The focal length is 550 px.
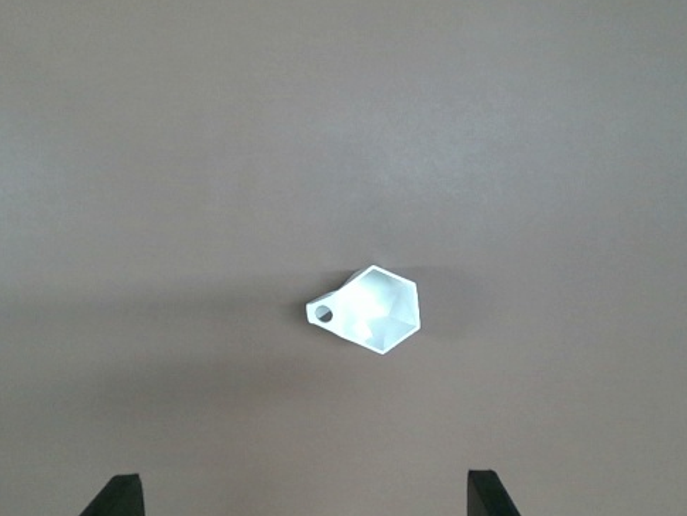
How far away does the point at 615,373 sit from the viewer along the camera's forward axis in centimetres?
63.1

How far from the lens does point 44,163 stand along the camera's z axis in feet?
2.013

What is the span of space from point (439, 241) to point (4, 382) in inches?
20.98

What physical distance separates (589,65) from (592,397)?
1.229 feet

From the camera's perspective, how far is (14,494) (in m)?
0.644

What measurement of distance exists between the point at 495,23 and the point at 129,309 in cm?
51.6

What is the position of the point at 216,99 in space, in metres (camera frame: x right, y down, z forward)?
(-0.140, -0.173, 0.608)

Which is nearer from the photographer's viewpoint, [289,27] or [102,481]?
[289,27]

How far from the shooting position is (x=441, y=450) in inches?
25.19

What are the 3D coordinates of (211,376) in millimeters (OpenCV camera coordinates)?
(-153, 138, 633)

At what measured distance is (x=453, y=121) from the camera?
61.0 centimetres

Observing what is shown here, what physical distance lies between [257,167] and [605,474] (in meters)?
0.545

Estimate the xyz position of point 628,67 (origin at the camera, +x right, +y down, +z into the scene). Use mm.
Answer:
(310, -207, 602)

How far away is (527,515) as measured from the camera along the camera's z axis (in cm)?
64.6

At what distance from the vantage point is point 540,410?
63.6 centimetres

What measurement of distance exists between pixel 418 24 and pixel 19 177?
0.474 m

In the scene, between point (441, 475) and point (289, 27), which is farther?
point (441, 475)

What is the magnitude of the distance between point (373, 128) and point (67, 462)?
53.2 centimetres

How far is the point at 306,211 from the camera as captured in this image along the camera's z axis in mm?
618

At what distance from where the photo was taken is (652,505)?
25.35 inches
